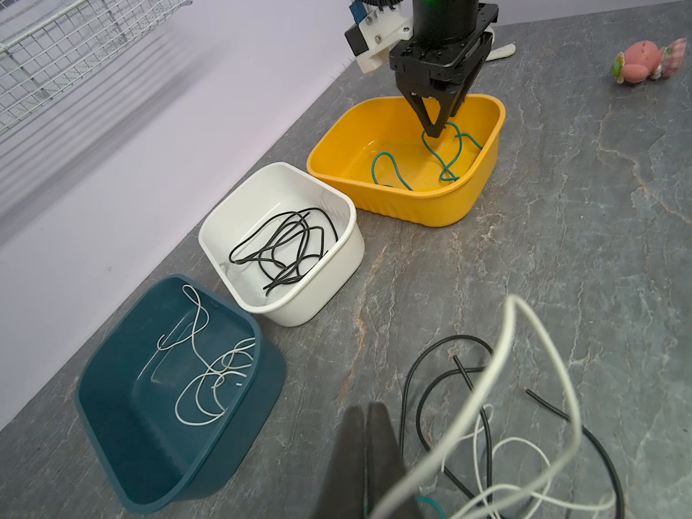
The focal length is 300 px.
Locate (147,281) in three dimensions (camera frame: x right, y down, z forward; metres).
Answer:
(-0.356, 0.037, 0.560)

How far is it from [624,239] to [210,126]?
2.191 ft

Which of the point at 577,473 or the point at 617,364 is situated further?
the point at 617,364

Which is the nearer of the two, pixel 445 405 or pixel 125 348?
pixel 445 405

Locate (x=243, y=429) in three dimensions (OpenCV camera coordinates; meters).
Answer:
(-0.091, 0.142, 0.278)

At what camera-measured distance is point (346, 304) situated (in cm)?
34.9

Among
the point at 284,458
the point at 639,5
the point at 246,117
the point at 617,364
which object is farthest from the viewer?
the point at 246,117

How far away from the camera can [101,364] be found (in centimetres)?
38.5

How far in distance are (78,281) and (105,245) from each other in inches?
2.72

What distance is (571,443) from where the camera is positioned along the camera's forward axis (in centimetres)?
20.0

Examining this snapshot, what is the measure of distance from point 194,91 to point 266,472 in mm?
598

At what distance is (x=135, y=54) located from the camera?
19.82 inches

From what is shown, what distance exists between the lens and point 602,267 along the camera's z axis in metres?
0.255

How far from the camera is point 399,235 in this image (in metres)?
0.372

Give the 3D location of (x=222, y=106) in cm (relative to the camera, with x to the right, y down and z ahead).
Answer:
(-24.7, -28.9, 61.3)

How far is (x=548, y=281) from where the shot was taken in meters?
0.268

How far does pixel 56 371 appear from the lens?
1.796ft

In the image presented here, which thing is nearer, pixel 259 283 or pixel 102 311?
pixel 259 283

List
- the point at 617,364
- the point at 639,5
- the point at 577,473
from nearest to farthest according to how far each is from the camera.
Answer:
the point at 577,473 < the point at 617,364 < the point at 639,5

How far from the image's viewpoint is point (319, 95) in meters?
0.759

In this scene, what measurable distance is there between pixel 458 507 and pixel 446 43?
34.8 cm

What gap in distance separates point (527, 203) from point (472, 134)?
0.403 ft

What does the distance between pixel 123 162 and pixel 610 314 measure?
0.695 meters
